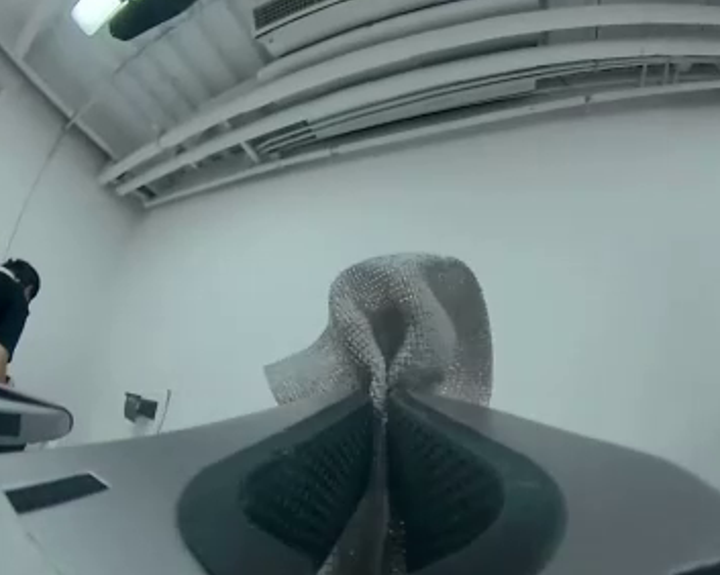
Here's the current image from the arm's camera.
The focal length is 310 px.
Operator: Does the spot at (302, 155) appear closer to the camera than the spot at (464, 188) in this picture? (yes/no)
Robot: No
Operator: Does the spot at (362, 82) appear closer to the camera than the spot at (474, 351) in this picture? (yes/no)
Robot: No
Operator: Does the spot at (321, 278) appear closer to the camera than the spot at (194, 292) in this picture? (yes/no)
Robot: Yes
